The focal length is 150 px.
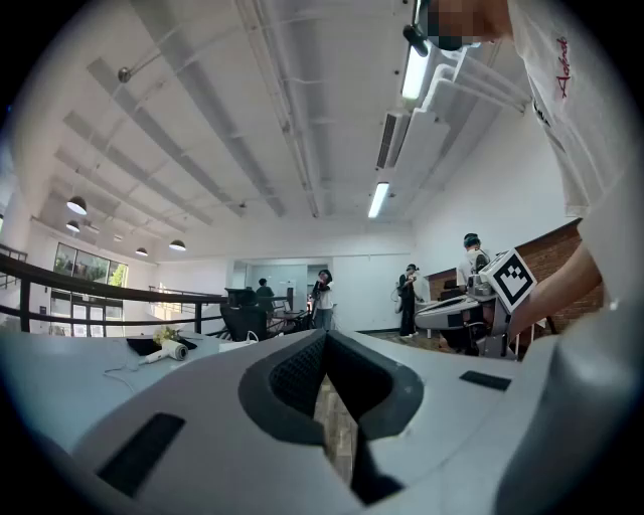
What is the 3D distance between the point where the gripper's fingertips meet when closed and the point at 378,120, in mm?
2817

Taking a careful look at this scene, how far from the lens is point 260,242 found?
4666 mm

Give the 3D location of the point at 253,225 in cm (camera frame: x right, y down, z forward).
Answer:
(-242.9, -99.9, 482.7)

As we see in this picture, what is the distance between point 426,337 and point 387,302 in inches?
53.44

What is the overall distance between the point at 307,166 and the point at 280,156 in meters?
0.647

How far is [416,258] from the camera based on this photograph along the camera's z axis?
4.137 metres

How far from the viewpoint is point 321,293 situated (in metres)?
2.900

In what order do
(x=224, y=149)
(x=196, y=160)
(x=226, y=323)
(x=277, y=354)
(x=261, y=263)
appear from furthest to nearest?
(x=261, y=263) > (x=196, y=160) > (x=224, y=149) > (x=226, y=323) > (x=277, y=354)

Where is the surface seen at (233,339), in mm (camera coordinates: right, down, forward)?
(-903, 844, 1267)

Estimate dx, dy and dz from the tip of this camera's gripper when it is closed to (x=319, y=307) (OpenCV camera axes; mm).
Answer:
(-107, 967, 2752)

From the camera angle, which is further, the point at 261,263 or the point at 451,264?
the point at 261,263

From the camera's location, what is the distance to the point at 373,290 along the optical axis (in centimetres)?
403.8

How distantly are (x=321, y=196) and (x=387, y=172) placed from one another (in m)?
1.767

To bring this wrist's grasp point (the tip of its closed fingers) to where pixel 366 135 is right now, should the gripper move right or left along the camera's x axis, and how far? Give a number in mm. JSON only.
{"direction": "right", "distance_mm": 694}

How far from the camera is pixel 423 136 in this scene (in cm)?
154.8

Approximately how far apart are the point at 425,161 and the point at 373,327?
13.148ft

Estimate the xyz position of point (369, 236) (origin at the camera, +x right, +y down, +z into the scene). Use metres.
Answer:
(1.353, -0.547, 4.411)

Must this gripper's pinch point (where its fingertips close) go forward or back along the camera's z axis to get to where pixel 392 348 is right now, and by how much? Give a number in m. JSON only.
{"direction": "back", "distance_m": 0.040}

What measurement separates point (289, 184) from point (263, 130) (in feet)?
4.954

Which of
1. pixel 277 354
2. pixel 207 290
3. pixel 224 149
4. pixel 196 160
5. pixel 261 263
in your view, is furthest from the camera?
pixel 261 263

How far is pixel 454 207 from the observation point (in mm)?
2422

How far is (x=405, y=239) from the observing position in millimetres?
4289

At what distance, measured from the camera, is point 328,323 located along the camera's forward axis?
2867mm

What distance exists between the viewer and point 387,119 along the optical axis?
1.294 m

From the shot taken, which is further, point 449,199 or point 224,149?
point 449,199

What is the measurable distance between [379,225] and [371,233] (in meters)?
0.384

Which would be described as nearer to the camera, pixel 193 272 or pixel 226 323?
pixel 226 323
